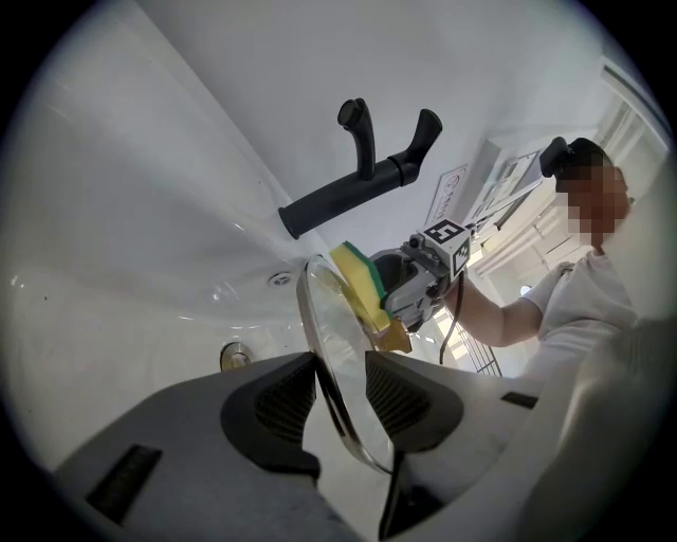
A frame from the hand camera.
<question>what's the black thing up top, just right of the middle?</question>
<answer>It's a faucet with a handle.</answer>
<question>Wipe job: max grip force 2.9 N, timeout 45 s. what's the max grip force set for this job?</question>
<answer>2.9 N</answer>
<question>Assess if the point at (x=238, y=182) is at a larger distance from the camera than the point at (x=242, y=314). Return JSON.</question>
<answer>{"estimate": false}</answer>
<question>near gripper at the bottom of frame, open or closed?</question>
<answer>It's partly closed, with the jaws on either side of a round, metal-rimmed object.</answer>
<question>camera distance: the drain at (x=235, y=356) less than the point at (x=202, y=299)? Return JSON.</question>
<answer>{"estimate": false}</answer>
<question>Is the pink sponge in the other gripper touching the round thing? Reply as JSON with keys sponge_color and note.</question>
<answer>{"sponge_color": "yellow and green", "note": "the sponge isn't pink; it appears to be against the round object"}</answer>
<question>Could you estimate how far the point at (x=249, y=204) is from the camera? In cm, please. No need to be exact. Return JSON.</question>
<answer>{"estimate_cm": 12}</answer>
